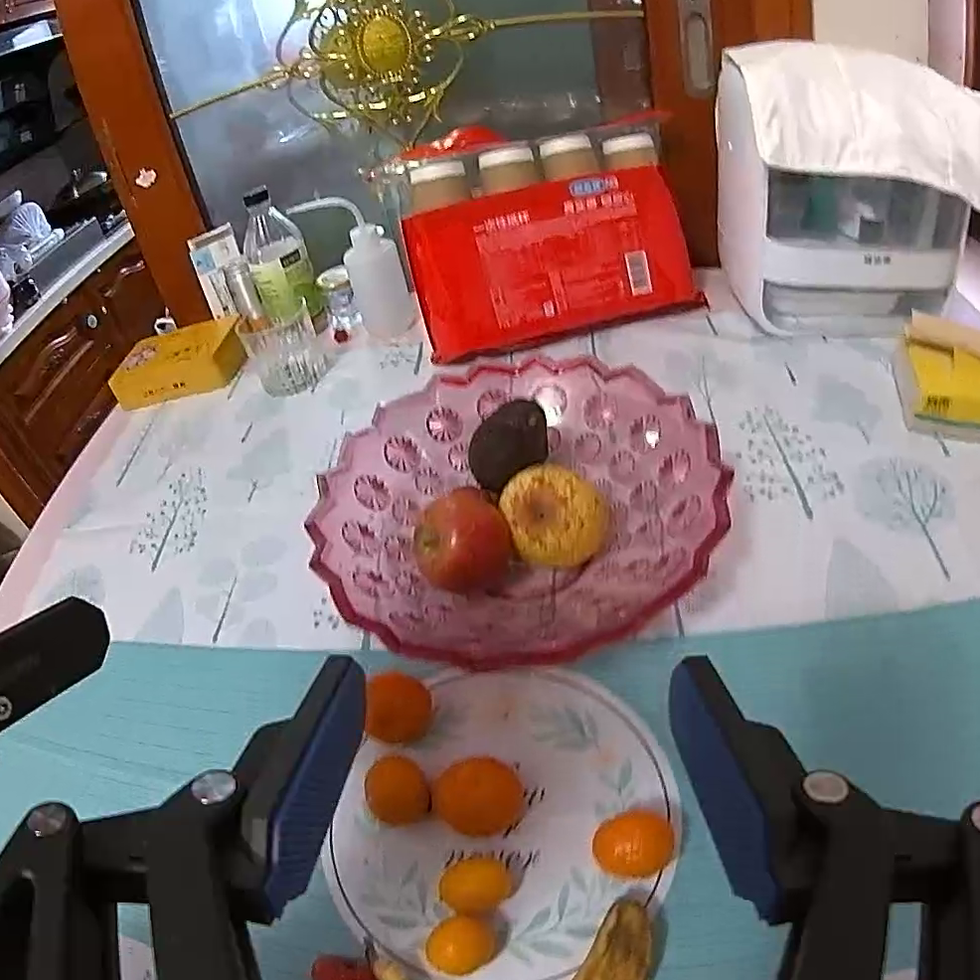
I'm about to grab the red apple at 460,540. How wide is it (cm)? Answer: 6.3cm wide.
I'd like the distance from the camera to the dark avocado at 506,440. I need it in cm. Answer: 41.1cm or so.
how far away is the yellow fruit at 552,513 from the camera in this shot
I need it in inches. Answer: It's 15.1in away.
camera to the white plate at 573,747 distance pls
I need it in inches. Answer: 12.9in or so.
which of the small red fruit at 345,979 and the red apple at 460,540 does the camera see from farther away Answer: The red apple, it's more distant.
